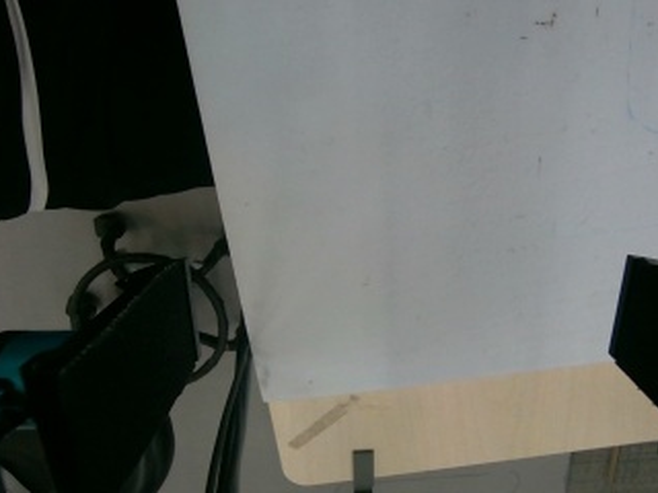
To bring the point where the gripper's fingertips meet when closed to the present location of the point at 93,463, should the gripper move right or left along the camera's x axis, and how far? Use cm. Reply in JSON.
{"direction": "left", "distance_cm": 5.0}

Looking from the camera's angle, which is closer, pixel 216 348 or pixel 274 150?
pixel 274 150

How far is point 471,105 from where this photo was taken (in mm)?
308

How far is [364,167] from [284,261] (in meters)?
0.095

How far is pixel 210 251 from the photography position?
111.2 centimetres

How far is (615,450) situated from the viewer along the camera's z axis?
4.408ft

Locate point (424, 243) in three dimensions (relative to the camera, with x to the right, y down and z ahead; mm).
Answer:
(74, -2, 343)

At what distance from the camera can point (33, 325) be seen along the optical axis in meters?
1.184

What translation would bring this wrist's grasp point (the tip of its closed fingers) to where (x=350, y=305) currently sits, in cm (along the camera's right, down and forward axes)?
(0.2, 4.1, 25.0)

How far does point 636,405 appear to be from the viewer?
0.433m

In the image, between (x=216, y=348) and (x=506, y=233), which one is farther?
(x=216, y=348)

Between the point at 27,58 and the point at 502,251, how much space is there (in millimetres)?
426

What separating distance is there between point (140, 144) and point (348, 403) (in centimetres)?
32.1

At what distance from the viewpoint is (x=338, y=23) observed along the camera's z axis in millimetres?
291

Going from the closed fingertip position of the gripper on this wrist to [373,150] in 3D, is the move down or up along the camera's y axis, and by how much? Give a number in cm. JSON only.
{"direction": "up", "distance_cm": 7.5}

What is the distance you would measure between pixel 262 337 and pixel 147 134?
0.751 feet

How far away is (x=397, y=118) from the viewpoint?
311 millimetres

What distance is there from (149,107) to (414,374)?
34.6 cm

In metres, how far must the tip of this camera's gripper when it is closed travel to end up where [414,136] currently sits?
0.225

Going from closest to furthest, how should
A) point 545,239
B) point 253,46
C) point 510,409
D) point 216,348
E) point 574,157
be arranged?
point 253,46
point 574,157
point 545,239
point 510,409
point 216,348

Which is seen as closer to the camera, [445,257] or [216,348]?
[445,257]

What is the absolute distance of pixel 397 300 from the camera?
0.361 m

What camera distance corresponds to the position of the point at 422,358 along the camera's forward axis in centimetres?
38.0

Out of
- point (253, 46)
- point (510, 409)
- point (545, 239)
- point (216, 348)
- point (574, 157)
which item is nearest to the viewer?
point (253, 46)

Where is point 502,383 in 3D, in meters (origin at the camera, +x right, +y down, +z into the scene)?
(0.168, 0.132, 0.421)

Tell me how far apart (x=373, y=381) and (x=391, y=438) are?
94mm

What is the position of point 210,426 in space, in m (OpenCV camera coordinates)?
(-0.336, 0.514, 1.295)
